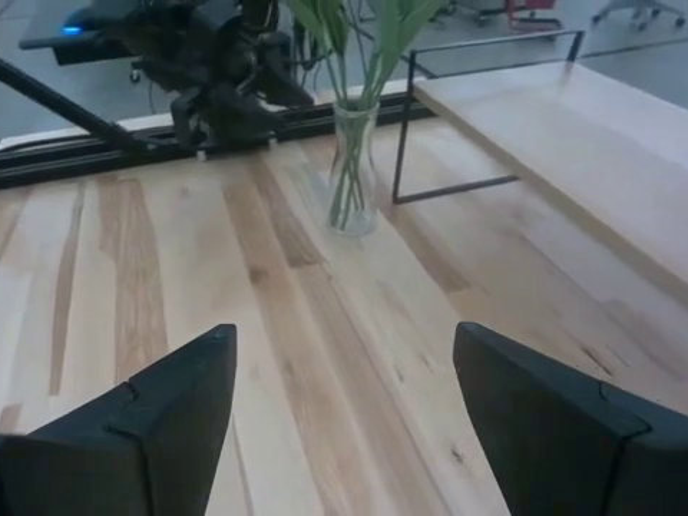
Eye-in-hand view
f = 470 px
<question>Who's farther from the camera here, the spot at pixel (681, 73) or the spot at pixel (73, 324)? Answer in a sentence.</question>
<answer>The spot at pixel (681, 73) is farther.</answer>
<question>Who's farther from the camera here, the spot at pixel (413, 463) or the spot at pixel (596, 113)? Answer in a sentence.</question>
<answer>The spot at pixel (596, 113) is farther.</answer>
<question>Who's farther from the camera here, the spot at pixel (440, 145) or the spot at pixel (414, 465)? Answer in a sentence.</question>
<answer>The spot at pixel (440, 145) is farther.</answer>
